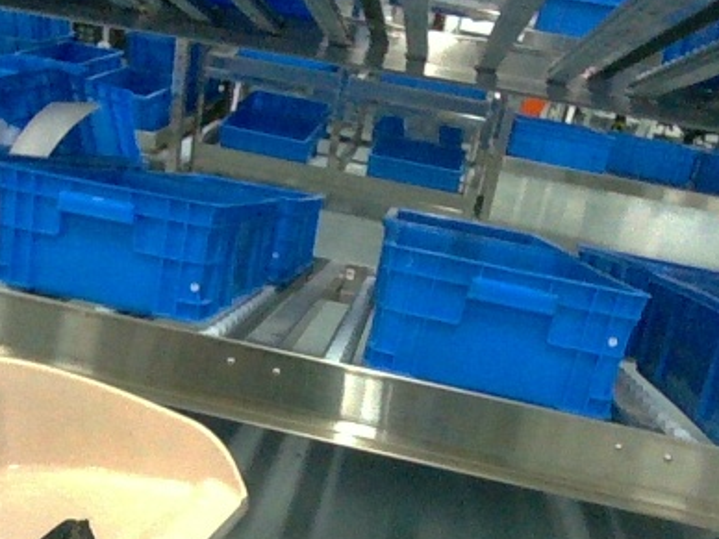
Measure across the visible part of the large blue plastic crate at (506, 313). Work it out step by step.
Actual size ≈ 29.5 cm
Edge pixels: (377, 285), (625, 340)
Size in pixels = √((625 − 377)² + (340 − 285)²) = 254 px
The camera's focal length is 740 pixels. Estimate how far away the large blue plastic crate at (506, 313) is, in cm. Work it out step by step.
Depth = focal length × actual size / size in pixels = 740 × 29.5 / 254 = 85.9 cm
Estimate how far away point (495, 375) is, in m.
0.89
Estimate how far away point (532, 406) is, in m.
0.84
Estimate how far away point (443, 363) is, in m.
0.90
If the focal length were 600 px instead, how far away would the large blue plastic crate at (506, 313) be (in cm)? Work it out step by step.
Depth = focal length × actual size / size in pixels = 600 × 29.5 / 254 = 69.7 cm
